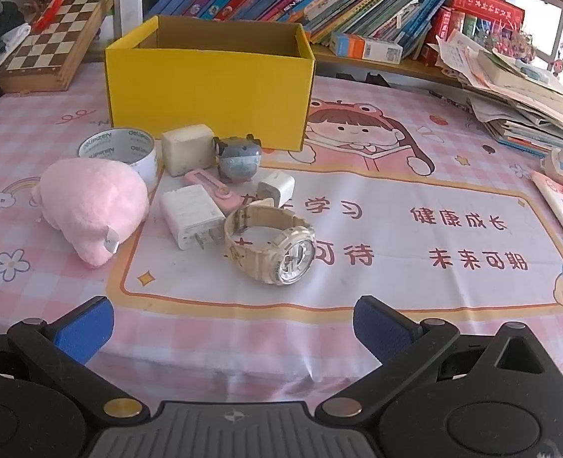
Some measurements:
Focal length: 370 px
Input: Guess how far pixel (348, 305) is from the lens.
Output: Somewhere near 289 millimeters.
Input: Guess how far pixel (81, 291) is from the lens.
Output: Somewhere near 259 millimeters.
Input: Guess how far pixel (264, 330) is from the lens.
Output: Somewhere near 262 millimeters.
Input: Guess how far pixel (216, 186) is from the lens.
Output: Somewhere near 356 millimeters.
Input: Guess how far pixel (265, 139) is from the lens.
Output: Somewhere near 437 millimeters.
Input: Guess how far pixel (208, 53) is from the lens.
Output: Somewhere near 360 millimeters.
